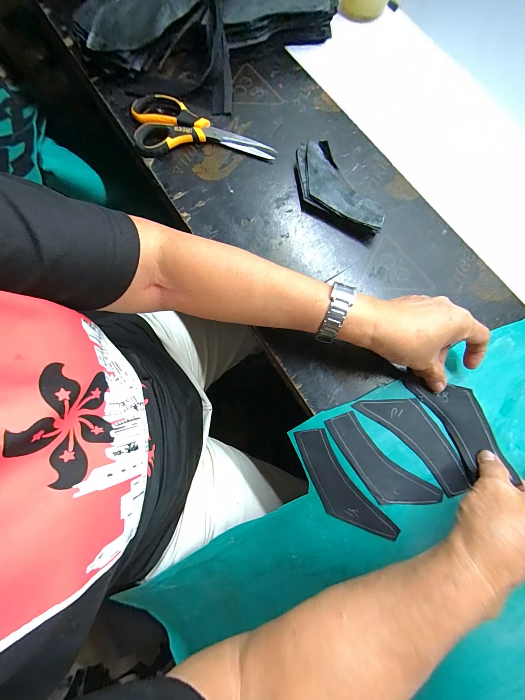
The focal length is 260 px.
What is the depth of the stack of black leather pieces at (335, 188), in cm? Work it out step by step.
Endpoints: (300, 145), (374, 235)
True size ≈ 14.6 cm
Size in pixels = √((374 - 300)² + (235 - 145)²) = 117 px
Depth = focal length · true size / size in pixels = 260 · 14.6 / 117 = 32.4 cm
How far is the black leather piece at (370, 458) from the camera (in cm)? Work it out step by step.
Endpoints: (326, 420), (423, 505)
True size ≈ 13.8 cm
Size in pixels = √((423 - 326)² + (505 - 420)²) = 129 px
Depth = focal length · true size / size in pixels = 260 · 13.8 / 129 = 27.8 cm
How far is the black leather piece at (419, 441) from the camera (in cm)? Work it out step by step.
Endpoints: (369, 400), (466, 491)
True size ≈ 14.6 cm
Size in pixels = √((466 - 369)² + (491 - 400)²) = 133 px
Depth = focal length · true size / size in pixels = 260 · 14.6 / 133 = 28.5 cm
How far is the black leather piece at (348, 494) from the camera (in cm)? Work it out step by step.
Endpoints: (306, 430), (388, 540)
True size ≈ 15.1 cm
Size in pixels = √((388 - 306)² + (540 - 430)²) = 137 px
Depth = focal length · true size / size in pixels = 260 · 15.1 / 137 = 28.7 cm
